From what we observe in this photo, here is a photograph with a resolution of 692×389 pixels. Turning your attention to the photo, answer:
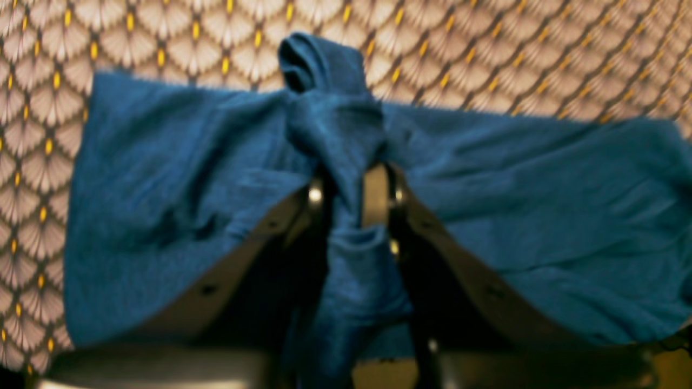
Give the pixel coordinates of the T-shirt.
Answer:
(346, 162)

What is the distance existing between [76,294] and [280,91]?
16.8 centimetres

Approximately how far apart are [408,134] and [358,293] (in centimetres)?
13.8

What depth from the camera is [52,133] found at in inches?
6.79

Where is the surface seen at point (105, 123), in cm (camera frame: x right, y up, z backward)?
(-14.1, 4.3, -16.7)

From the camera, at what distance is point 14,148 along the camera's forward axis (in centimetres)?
17.0

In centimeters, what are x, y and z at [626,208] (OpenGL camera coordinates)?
(20.7, -0.8, -21.8)

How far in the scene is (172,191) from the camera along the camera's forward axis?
16.7 cm

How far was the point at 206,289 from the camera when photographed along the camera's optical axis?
0.211 feet

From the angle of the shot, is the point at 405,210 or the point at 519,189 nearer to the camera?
the point at 405,210

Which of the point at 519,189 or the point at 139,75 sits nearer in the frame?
the point at 139,75

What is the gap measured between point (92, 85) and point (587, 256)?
0.35 metres

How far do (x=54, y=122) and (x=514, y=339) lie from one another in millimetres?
249

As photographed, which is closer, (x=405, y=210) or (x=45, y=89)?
(x=405, y=210)

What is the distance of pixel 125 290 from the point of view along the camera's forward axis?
16.5 cm

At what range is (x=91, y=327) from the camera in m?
0.17

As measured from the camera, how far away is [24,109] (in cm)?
17.1

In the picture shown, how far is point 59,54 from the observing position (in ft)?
0.57
